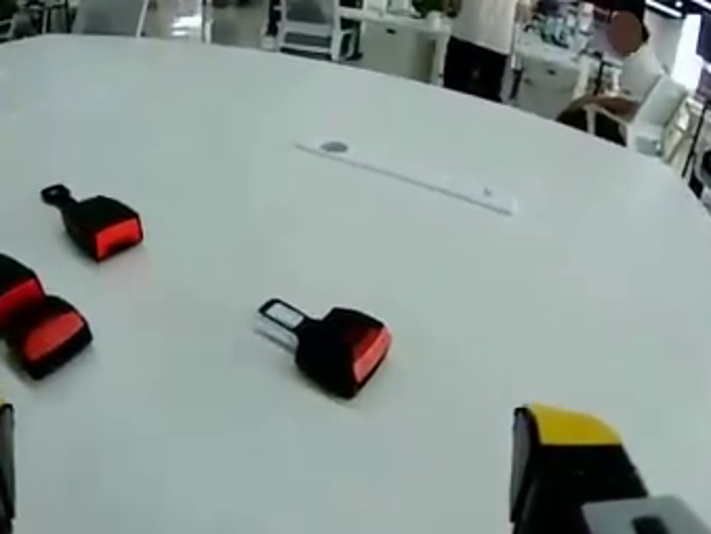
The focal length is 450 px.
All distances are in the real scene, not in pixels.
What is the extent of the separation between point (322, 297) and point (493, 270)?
17.2 centimetres

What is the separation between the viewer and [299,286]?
0.343 meters

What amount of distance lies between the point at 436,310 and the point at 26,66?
3.943 feet

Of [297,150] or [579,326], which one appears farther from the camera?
[297,150]

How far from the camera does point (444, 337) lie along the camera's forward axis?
1.065ft

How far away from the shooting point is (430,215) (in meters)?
0.473

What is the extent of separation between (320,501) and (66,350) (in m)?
0.172

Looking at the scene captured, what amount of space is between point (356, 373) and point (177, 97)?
641 millimetres

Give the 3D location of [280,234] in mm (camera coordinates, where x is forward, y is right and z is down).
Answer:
(397, -67, -29)

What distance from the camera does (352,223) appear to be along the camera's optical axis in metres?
0.434

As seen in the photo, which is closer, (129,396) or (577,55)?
(129,396)

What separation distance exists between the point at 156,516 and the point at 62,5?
6246 mm

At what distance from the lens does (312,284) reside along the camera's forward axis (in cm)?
34.8

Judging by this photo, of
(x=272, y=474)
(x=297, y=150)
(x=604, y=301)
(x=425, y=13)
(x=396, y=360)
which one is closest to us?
(x=272, y=474)

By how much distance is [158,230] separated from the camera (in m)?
0.368

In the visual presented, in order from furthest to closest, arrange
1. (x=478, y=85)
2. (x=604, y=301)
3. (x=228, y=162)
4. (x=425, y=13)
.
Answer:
(x=425, y=13) > (x=478, y=85) > (x=228, y=162) > (x=604, y=301)

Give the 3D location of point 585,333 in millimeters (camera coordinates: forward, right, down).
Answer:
(353, 206, 62)

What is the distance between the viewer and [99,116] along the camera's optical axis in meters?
0.579

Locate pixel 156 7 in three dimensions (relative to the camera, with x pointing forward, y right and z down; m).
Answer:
(4.910, -2.591, -3.588)

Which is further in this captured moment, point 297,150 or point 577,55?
point 577,55

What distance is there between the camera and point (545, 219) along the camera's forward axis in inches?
20.42

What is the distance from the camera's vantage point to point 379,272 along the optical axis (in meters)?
0.376

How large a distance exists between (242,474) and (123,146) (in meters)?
0.462
